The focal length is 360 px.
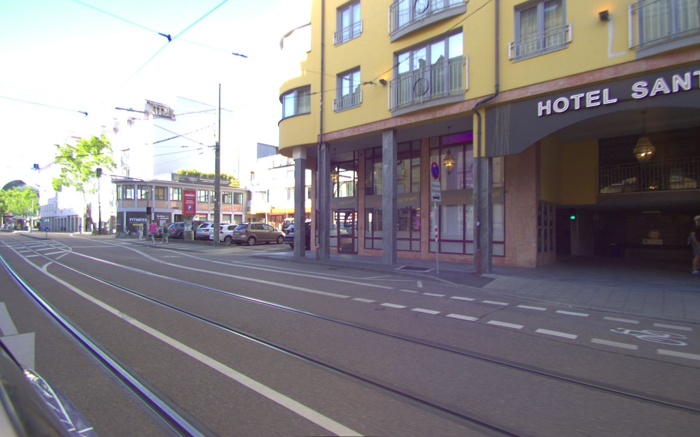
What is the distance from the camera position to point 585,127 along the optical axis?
13.6m

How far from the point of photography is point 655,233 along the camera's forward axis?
2420cm

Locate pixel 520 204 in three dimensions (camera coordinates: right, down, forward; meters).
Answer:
(6.24, -0.45, 12.92)

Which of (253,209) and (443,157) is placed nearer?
(443,157)

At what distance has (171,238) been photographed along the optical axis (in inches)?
1252

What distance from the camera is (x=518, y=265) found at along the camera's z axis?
12938 mm

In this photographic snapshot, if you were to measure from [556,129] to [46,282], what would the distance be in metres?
14.1

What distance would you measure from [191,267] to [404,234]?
8803mm

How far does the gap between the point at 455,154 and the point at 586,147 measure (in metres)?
5.58

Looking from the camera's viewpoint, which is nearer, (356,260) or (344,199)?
(356,260)

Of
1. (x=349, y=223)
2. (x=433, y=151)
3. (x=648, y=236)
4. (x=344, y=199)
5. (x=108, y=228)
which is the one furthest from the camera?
(x=108, y=228)

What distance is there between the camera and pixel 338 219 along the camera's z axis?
61.7 feet

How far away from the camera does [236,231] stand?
25224mm

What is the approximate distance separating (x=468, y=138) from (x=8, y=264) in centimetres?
1928

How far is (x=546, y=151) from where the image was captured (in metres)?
13.8

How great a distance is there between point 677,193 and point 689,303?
8.11m

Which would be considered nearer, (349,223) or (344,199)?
(344,199)

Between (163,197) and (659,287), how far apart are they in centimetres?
5232

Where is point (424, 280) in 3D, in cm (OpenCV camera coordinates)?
(237, 184, 1084)

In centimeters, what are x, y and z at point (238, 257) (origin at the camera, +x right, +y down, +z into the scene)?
(-550, 202, 1888)

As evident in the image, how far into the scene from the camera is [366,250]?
57.3 feet

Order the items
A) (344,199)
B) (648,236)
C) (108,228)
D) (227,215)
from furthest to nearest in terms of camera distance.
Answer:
(108,228) > (227,215) > (648,236) > (344,199)

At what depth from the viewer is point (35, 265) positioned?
13.8 meters
